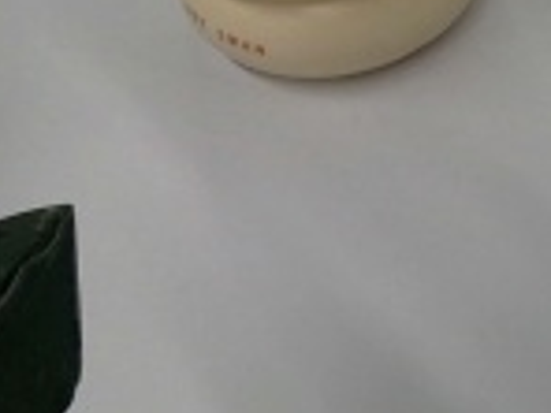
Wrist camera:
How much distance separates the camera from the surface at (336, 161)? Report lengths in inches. About 9.4in from the camera.
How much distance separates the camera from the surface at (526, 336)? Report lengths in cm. It's 19.6cm away.
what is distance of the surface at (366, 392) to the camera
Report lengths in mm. Approximately 196mm.
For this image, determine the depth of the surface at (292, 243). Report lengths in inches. It's about 8.9in away.
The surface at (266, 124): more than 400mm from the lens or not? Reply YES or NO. NO
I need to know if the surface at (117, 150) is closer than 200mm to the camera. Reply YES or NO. NO
